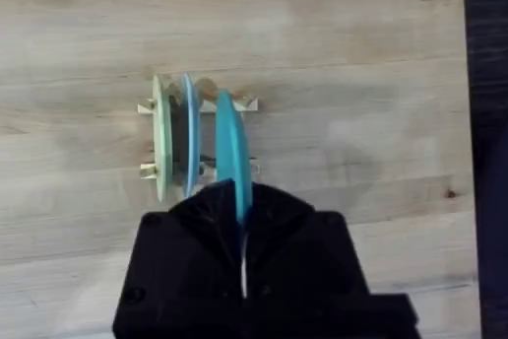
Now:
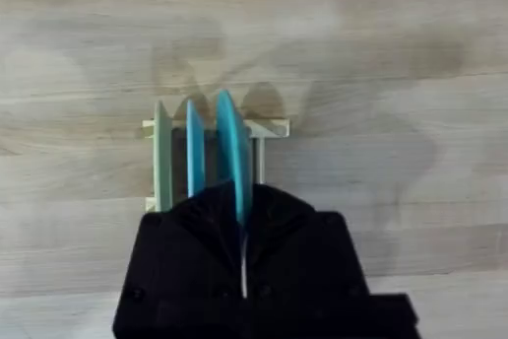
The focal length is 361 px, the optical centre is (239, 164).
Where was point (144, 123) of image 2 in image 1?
[138, 103]
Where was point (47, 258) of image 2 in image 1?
[51, 225]
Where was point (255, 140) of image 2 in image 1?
hidden
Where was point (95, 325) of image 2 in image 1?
[96, 285]
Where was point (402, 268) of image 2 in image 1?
[353, 217]
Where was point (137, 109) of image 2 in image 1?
[132, 91]
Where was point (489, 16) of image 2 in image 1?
[403, 17]
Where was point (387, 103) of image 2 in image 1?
[333, 84]
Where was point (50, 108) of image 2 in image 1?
[55, 92]
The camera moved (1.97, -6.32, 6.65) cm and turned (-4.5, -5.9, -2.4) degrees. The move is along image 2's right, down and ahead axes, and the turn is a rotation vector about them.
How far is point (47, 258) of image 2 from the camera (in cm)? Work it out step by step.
In image 1: (51, 225)
Lens distortion: small
Without the rotation = (51, 225) rotated by (4.5, 5.9, 2.4) degrees = (96, 187)
Disparity in y = 187 − 258 = -71 px
Pixels from centre = 187 − 164 = 23 px
Depth = (focal length × move down − pixels from centre × move ahead) ÷ disparity = (361 × (-6.32) − 23 × 6.65) ÷ (-71) = (-2281.52 − 152.95) ÷ (-71) = -2434.47 ÷ (-71) = 34.3 cm
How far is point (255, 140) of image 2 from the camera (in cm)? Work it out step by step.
In image 1: hidden, so can't triangulate
Depth ≈ 32.2 cm
